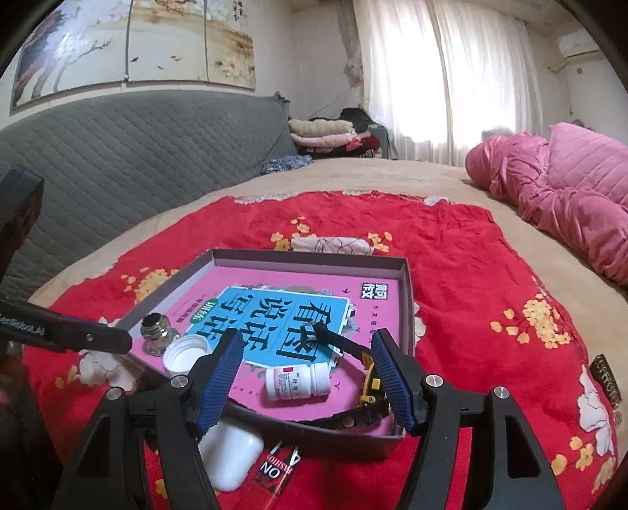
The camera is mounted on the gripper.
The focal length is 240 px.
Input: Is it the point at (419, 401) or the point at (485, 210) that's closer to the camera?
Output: The point at (419, 401) is closer.
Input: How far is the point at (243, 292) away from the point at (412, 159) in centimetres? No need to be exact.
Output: About 269 cm apart.
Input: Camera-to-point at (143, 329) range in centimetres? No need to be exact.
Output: 20 cm, roughly.
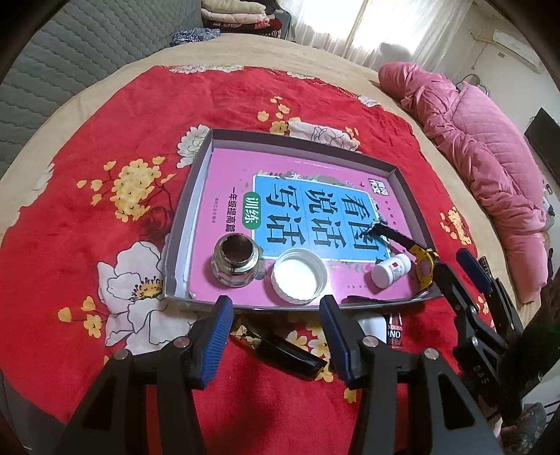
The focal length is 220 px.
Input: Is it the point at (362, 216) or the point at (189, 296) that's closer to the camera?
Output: The point at (189, 296) is closer.
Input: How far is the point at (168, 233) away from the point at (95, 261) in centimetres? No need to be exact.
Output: About 8 cm apart.
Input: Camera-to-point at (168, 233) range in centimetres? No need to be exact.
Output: 19 cm, roughly.
